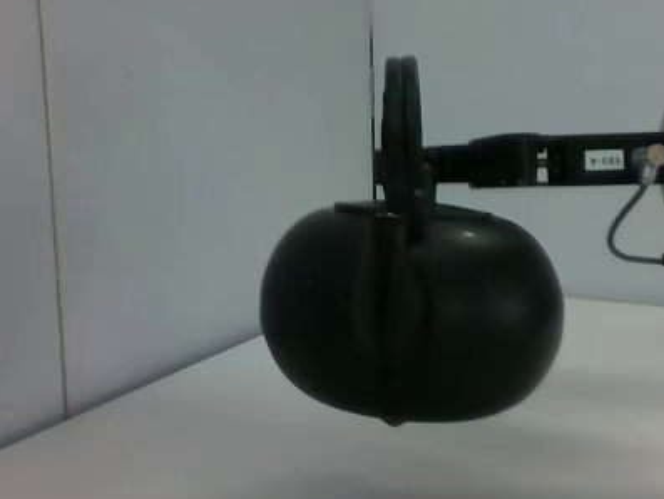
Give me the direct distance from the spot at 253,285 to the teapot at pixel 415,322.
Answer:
They're about 440 mm apart.
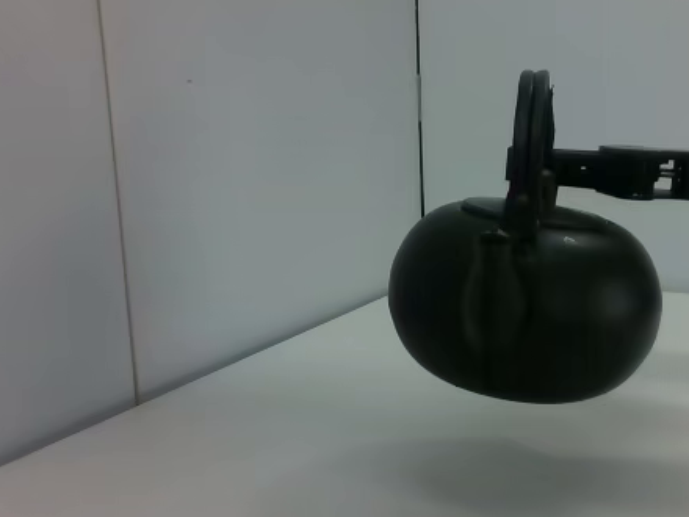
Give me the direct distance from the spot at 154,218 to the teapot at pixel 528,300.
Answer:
They're about 341 mm apart.
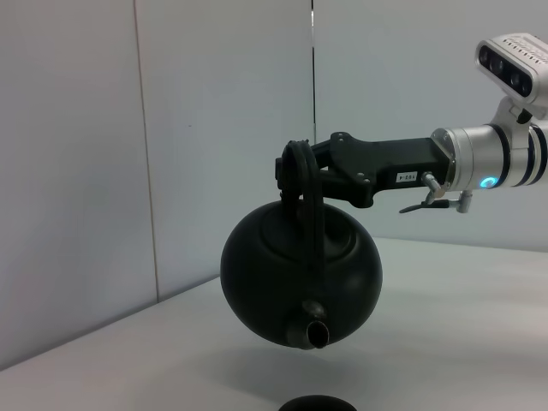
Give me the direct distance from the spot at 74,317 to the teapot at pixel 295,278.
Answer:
They're about 309 mm apart.
